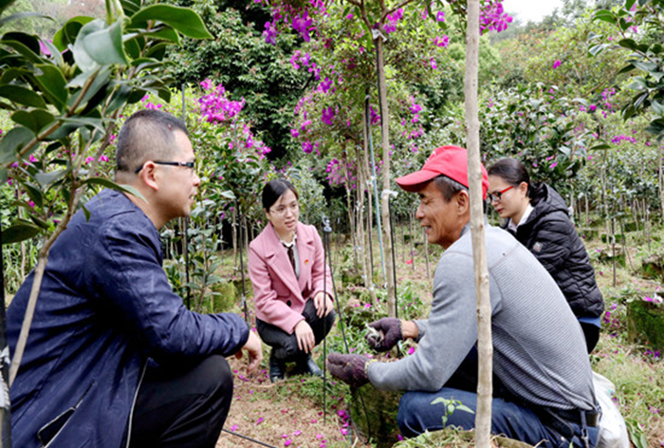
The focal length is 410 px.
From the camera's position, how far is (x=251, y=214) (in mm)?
6176

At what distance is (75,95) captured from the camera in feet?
2.18

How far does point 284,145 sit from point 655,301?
9.78 meters

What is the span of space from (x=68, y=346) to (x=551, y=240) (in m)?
2.63

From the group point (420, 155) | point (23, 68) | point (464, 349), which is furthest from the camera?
point (420, 155)

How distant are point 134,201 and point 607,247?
27.1ft

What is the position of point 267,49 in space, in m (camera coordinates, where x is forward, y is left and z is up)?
(11.34, 1.76, 4.77)

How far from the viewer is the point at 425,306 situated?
459cm

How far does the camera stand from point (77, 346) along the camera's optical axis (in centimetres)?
125

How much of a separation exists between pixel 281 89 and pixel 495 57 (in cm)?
1154

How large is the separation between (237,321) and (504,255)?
1022mm

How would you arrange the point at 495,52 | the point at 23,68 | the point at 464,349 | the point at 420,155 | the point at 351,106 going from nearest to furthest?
the point at 23,68 → the point at 464,349 → the point at 351,106 → the point at 420,155 → the point at 495,52

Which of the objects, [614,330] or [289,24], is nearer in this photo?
[289,24]

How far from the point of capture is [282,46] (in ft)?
38.0

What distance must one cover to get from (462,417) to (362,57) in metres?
2.78

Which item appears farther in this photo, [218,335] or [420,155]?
[420,155]

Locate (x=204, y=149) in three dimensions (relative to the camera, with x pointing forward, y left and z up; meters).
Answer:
(4.36, 1.34, 0.78)

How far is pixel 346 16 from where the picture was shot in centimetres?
294

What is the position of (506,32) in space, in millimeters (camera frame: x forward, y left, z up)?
(35500, -14942, 16408)

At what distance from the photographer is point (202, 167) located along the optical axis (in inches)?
124

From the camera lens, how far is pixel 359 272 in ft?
20.0

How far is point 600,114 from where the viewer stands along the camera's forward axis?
1051 cm

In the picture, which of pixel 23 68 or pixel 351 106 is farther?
pixel 351 106
